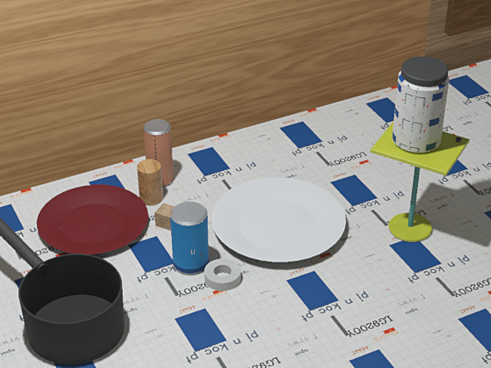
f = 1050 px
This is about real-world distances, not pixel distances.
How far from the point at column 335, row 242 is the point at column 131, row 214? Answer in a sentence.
The distance is about 0.40 m.
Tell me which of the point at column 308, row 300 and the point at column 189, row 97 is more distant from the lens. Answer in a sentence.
The point at column 189, row 97 is more distant.
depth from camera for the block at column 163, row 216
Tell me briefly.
Depth: 1.98 m.
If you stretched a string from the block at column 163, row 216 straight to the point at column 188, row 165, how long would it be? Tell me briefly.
roughly 0.21 m
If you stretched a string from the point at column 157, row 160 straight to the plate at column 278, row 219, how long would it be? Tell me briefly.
approx 0.27 m
